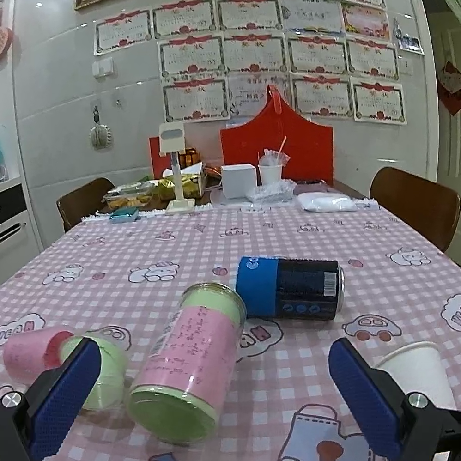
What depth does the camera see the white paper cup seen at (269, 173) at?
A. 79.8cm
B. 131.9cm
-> A. 79.8cm
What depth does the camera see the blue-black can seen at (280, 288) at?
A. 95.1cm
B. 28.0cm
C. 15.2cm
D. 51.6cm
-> B. 28.0cm
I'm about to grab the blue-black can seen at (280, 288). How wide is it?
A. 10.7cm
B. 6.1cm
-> B. 6.1cm
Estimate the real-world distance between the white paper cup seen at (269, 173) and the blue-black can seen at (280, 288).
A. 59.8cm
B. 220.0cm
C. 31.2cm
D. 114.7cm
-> A. 59.8cm
